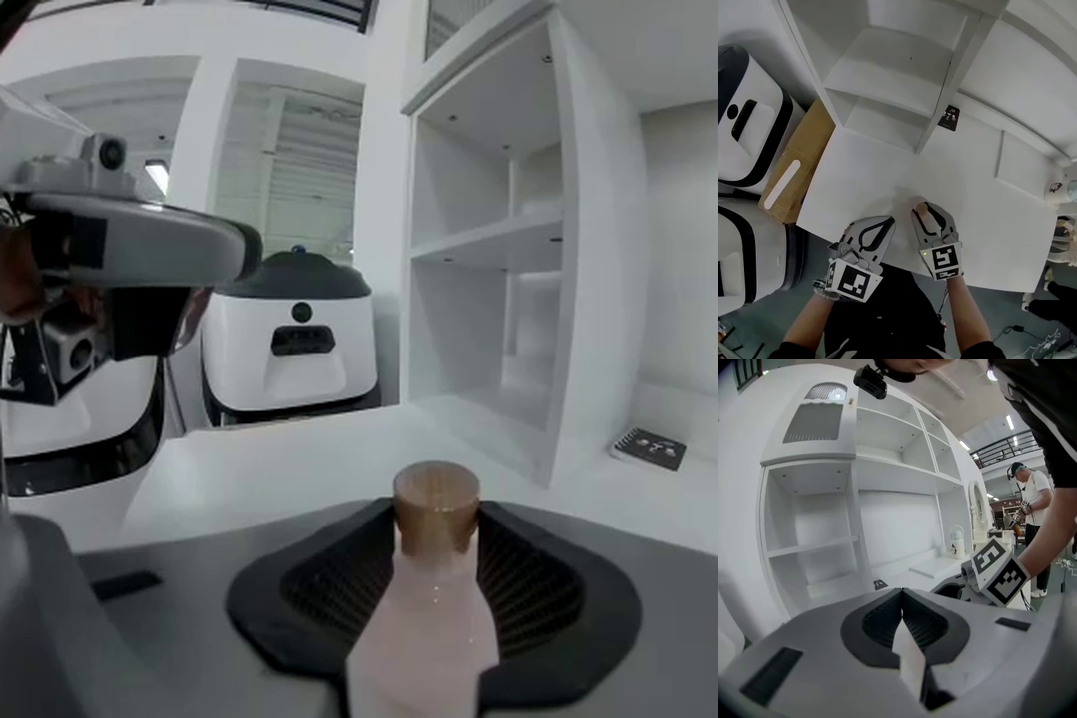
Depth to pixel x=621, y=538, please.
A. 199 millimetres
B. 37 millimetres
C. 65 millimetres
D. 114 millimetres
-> D
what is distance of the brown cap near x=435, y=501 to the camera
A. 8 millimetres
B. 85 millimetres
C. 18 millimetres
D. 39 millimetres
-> B
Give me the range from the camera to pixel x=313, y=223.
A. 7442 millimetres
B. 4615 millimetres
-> B
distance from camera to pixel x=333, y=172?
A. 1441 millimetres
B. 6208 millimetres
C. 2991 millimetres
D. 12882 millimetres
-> C
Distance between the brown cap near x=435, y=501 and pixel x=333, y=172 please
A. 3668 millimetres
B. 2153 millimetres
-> A
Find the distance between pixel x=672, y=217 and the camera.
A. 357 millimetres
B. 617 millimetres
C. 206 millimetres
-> C
